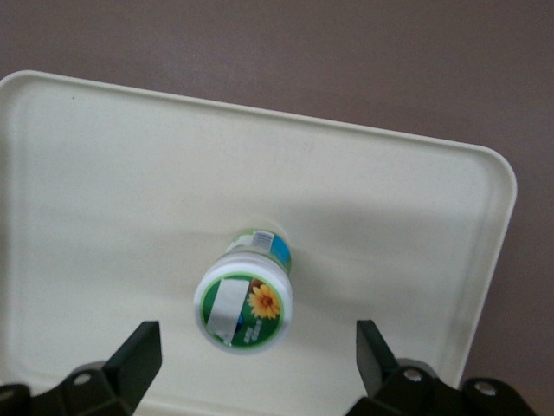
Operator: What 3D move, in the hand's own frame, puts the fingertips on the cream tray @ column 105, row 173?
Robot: Using the gripper's own axes, the move from the fingertips to the cream tray @ column 105, row 173 is 12.6 cm to the left, 6.7 cm up and 10.9 cm forward.
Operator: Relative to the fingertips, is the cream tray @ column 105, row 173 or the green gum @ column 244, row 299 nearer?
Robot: Between the cream tray @ column 105, row 173 and the green gum @ column 244, row 299, the closer to the fingers is the green gum.
